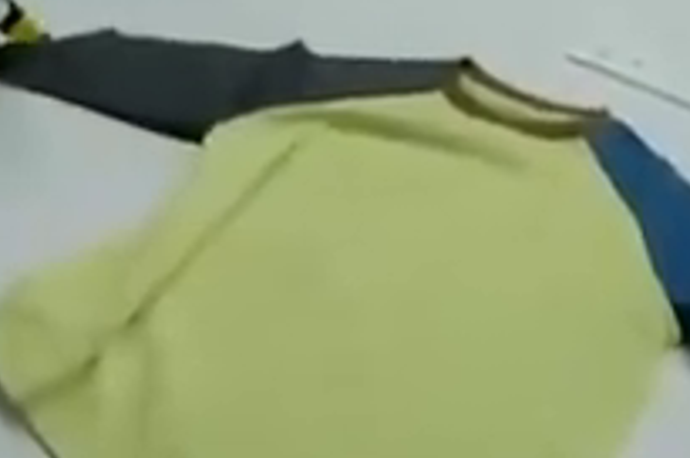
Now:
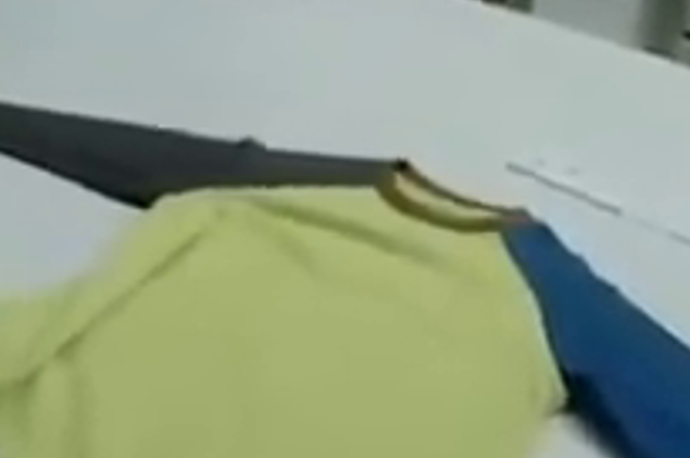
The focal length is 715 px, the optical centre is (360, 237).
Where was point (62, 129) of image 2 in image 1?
[96, 56]
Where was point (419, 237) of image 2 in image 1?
[503, 148]
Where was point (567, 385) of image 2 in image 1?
[678, 315]
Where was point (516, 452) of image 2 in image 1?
[634, 396]
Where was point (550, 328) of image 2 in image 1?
[652, 248]
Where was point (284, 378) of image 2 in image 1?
[378, 329]
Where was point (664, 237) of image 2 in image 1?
out of view
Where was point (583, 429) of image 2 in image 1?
out of view
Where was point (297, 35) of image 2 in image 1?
out of view
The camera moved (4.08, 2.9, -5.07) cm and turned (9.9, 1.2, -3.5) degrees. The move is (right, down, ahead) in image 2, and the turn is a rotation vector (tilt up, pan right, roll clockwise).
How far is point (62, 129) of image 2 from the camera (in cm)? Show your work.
Same point in image 1: (96, 56)
Lens distortion: too large to triangulate
Estimated depth ≈ 66.4 cm
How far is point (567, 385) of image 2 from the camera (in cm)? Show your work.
Same point in image 1: (678, 315)
Lens distortion: too large to triangulate
Estimated depth ≈ 41.2 cm
